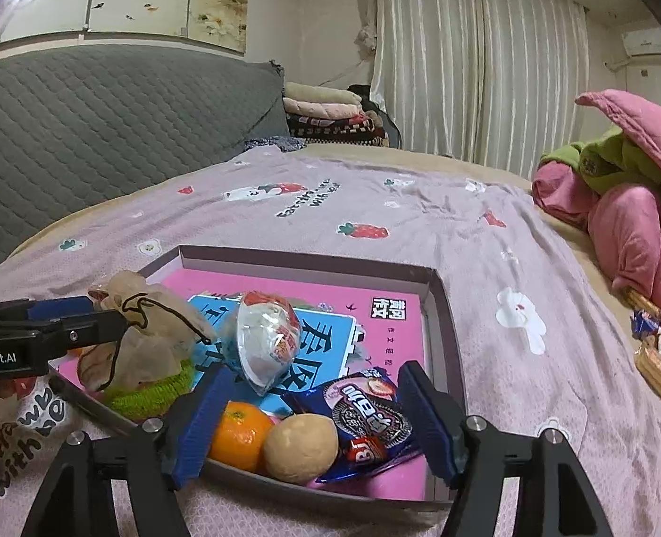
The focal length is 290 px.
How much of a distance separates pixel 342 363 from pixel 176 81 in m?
1.192

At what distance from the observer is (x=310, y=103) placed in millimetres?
1695

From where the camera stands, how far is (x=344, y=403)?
0.133m

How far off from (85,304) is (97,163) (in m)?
0.732

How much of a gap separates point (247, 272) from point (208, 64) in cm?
124.5

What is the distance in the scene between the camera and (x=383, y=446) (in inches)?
4.40

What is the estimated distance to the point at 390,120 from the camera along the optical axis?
2332 millimetres

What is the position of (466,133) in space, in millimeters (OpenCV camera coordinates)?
(1235, -1241, 2221)

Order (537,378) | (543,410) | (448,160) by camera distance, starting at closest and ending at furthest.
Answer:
(543,410) < (537,378) < (448,160)

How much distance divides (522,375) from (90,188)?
973 mm

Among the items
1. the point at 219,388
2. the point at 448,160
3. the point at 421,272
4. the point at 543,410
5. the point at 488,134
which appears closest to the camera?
the point at 219,388

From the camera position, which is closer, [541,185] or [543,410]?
[543,410]

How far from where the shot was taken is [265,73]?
1.464 metres

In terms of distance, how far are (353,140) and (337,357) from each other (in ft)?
6.049

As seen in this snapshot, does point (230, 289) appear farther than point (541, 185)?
No

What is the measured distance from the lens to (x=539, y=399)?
0.537ft

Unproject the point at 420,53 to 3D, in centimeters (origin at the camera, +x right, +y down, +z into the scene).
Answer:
(83.2, -195.9, 199.9)

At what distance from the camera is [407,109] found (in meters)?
2.308

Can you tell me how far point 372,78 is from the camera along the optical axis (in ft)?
7.455

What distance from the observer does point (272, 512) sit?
4.05 inches

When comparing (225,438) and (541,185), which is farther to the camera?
(541,185)

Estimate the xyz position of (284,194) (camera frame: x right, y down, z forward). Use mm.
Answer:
(-94, -155, 584)

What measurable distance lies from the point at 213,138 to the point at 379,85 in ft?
6.039
